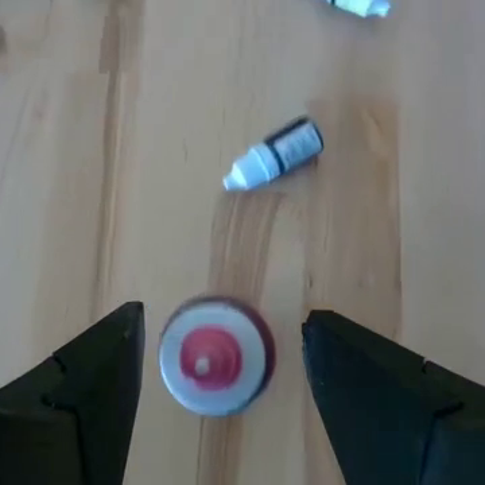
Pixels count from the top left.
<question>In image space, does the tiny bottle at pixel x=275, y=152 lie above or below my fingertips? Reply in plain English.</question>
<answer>The tiny bottle at pixel x=275, y=152 appears above the fingertips in the image.</answer>
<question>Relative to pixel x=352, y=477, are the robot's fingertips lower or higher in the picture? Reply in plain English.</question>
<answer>In the picture, the robot's fingertips appear higher than pixel x=352, y=477.</answer>
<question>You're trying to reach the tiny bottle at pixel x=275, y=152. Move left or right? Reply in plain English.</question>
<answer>Measured against the claw, the tiny bottle at pixel x=275, y=152 lies right.</answer>
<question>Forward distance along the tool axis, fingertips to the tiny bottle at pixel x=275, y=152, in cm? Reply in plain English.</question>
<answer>The tiny bottle at pixel x=275, y=152 lies ahead of the gripper tips, along the gripper axis, by 10.3 centimetres.</answer>
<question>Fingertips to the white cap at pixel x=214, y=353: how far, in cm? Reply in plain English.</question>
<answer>The separation between the fingertips and the white cap at pixel x=214, y=353 measures 0.9 centimetres.</answer>
